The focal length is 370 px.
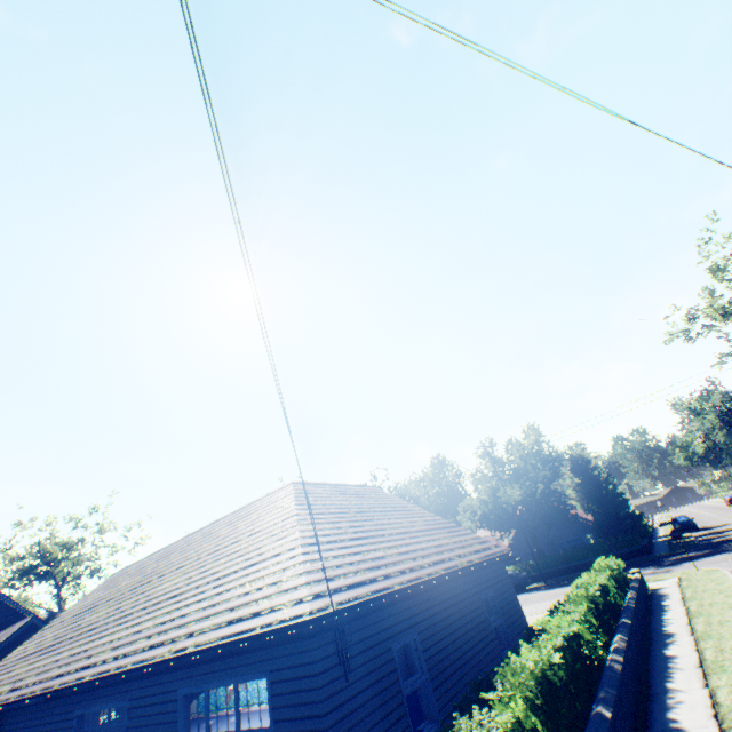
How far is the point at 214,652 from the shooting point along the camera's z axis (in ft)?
22.1

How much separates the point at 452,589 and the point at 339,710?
5173mm

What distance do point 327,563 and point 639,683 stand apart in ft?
26.8

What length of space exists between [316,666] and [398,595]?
224 centimetres

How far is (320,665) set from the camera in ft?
19.6

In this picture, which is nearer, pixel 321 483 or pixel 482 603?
pixel 482 603

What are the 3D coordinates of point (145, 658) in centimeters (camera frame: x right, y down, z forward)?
(-504, 669, 838)

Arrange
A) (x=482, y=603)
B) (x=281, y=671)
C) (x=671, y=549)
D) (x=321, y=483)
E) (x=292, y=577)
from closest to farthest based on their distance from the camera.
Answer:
1. (x=281, y=671)
2. (x=292, y=577)
3. (x=482, y=603)
4. (x=321, y=483)
5. (x=671, y=549)

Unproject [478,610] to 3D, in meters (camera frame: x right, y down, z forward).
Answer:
(3.28, 7.11, 10.66)

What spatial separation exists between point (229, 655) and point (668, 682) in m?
9.89

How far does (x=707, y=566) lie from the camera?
1973cm

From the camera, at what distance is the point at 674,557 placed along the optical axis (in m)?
25.8

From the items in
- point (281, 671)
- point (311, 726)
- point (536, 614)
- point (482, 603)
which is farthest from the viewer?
point (536, 614)

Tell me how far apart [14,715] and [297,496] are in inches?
449

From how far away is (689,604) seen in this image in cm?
1380

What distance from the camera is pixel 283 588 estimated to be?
7.33 meters

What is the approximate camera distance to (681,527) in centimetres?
3900

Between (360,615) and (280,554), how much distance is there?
9.83ft

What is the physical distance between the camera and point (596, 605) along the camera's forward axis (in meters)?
11.7

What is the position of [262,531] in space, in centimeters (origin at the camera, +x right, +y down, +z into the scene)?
(-318, 508, 1126)

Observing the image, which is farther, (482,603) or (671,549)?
(671,549)

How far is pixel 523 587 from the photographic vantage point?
103 ft

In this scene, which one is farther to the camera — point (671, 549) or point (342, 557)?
point (671, 549)
